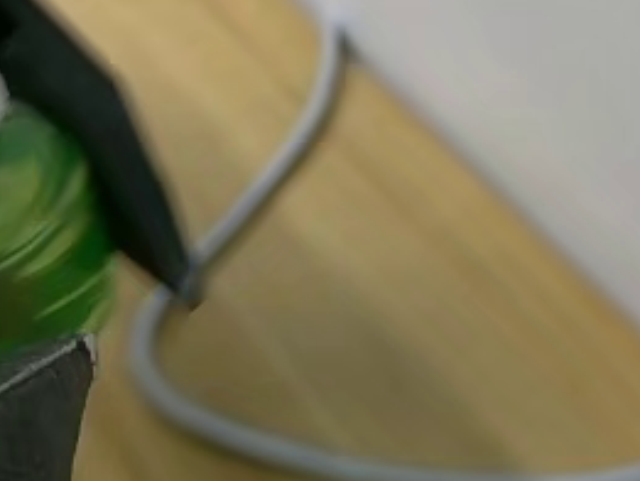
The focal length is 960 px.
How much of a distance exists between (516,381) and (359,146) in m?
0.14

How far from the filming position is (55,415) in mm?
91

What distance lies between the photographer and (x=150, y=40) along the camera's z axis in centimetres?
48.6

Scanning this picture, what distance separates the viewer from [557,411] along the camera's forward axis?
0.33m

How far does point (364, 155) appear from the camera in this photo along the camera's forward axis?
0.42 meters

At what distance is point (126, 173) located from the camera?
171 mm

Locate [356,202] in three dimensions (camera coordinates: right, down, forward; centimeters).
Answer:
(1.6, -1.5, 40.3)

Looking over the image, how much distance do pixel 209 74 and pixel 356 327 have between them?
167mm

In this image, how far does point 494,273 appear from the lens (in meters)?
0.37

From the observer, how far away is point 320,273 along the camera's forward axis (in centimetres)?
37.8

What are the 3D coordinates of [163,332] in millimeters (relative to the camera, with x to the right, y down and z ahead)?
(-59, 36, 363)

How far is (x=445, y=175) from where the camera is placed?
0.41 metres

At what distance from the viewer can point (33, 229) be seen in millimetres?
152

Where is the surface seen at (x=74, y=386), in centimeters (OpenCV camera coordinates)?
(-2.5, 1.5, 9.8)
